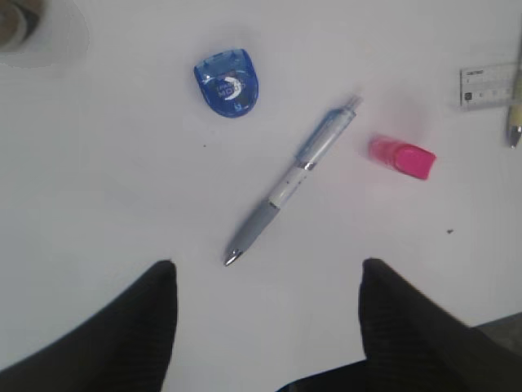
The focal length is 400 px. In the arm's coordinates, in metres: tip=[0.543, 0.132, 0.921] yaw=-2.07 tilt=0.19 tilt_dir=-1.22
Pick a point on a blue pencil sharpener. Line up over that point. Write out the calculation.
Blue pencil sharpener: pixel (228, 82)
Spot straight below the gripper: (237, 175)
Offset right in the image ~ -0.005 m
Offset up in the image ~ 0.062 m
Image right, in the arm's axes = (cos(yaw), sin(yaw)) = (cos(-2.07), sin(-2.07)) = (-0.479, -0.878)
Image up, in the arm's axes = (-sin(yaw), cos(yaw)) = (0.878, -0.479)
Move = offset right * image right + offset up * image up = -0.005 * (-0.479, -0.878) + 0.062 * (0.878, -0.479) = (0.057, -0.025) m
Goal = tip + move = (0.543, 0.132) + (0.057, -0.025) = (0.600, 0.107) m
Length of the move = sqrt(0.057**2 + (-0.025)**2) = 0.062 m
Lined up to begin with (within 0.02 m)? 0.062 >= 0.02, so no
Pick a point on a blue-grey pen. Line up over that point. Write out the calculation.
Blue-grey pen: pixel (289, 180)
Spot straight below the gripper: (237, 175)
Offset right in the image ~ 0.035 m
Offset up in the image ~ -0.002 m
Image right, in the arm's axes = (cos(yaw), sin(yaw)) = (cos(-2.07), sin(-2.07)) = (-0.479, -0.878)
Image up, in the arm's axes = (-sin(yaw), cos(yaw)) = (0.878, -0.479)
Move = offset right * image right + offset up * image up = 0.035 * (-0.479, -0.878) + (-0.002) * (0.878, -0.479) = (-0.019, -0.030) m
Goal = tip + move = (0.543, 0.132) + (-0.019, -0.030) = (0.524, 0.102) m
Length of the move = sqrt((-0.019)**2 + (-0.030)**2) = 0.036 m
Lined up to begin with (within 0.02 m)? 0.036 >= 0.02, so no
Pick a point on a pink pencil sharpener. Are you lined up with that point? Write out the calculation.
Pink pencil sharpener: pixel (402, 158)
Spot straight below the gripper: (237, 175)
Offset right in the image ~ 0.103 m
Offset up in the image ~ 0.015 m
Image right, in the arm's axes = (cos(yaw), sin(yaw)) = (cos(-2.07), sin(-2.07)) = (-0.479, -0.878)
Image up, in the arm's axes = (-sin(yaw), cos(yaw)) = (0.878, -0.479)
Move = offset right * image right + offset up * image up = 0.103 * (-0.479, -0.878) + 0.015 * (0.878, -0.479) = (-0.036, -0.098) m
Goal = tip + move = (0.543, 0.132) + (-0.036, -0.098) = (0.507, 0.034) m
Length of the move = sqrt((-0.036)**2 + (-0.098)**2) = 0.104 m
Lined up (within 0.02 m)? 0.104 >= 0.02, so no
